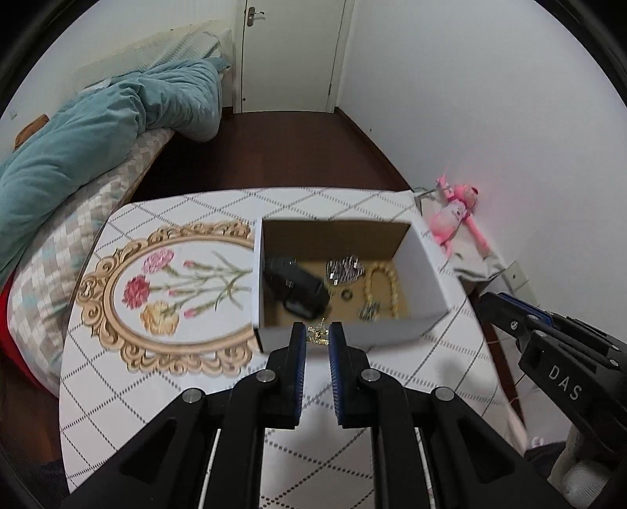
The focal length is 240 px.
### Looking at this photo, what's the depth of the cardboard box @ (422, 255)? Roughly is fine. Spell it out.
twenty-five centimetres

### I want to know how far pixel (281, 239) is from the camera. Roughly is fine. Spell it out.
twenty-six centimetres

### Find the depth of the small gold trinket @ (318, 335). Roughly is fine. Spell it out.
thirteen centimetres

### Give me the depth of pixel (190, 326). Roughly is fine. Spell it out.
twenty-three centimetres

